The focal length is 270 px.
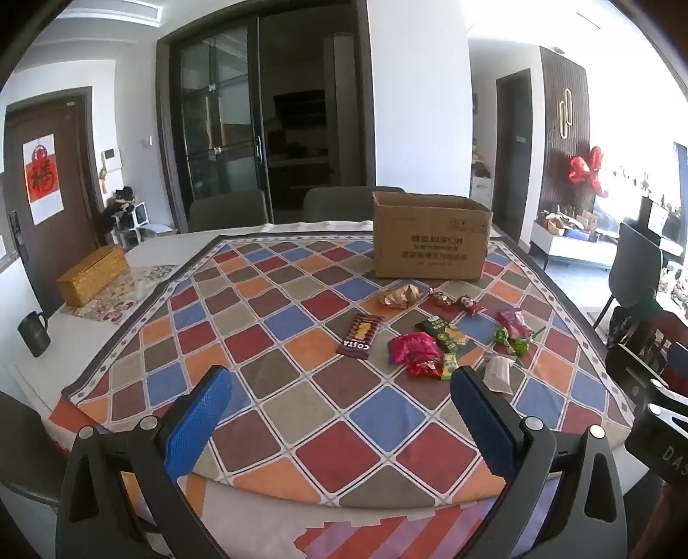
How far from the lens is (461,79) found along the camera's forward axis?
1047mm

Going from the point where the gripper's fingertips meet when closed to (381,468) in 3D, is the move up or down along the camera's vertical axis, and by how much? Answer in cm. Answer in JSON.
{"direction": "down", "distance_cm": 14.1}

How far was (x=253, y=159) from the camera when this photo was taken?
5.165 ft

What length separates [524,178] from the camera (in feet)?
8.106

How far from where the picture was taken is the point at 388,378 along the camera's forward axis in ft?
1.056

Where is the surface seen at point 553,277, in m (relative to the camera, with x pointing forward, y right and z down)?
(1.860, 1.965, -0.135)

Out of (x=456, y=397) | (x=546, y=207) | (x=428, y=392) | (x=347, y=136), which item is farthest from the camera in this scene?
(x=546, y=207)

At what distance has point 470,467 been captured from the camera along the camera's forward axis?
0.204 meters

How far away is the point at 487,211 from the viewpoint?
0.427 meters

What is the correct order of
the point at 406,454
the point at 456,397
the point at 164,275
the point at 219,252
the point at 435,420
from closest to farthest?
the point at 456,397 → the point at 406,454 → the point at 435,420 → the point at 164,275 → the point at 219,252

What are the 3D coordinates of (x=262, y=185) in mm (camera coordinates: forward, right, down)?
(1650, -539, -735)

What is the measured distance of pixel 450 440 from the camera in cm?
23.7

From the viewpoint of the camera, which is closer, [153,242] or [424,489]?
[424,489]

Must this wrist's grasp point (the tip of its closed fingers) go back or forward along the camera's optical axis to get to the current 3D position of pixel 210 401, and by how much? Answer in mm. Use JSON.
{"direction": "back", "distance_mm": 46}

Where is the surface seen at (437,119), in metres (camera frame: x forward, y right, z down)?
(1.219, 0.557, -1.003)

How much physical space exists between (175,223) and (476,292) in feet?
6.940

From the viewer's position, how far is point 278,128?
9.932 feet

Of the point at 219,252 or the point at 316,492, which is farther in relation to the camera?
the point at 219,252

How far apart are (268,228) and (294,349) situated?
1.984 feet

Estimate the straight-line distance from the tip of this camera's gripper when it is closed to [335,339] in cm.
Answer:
26.2

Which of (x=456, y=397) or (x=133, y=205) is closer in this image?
(x=456, y=397)

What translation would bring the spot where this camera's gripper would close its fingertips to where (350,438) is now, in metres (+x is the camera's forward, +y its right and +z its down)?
(0.123, 0.011, 0.121)

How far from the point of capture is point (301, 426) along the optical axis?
10.57 inches

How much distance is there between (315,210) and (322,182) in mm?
2627

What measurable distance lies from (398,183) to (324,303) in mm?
1260

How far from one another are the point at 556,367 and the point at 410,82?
1.545 metres

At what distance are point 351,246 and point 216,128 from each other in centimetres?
158.7
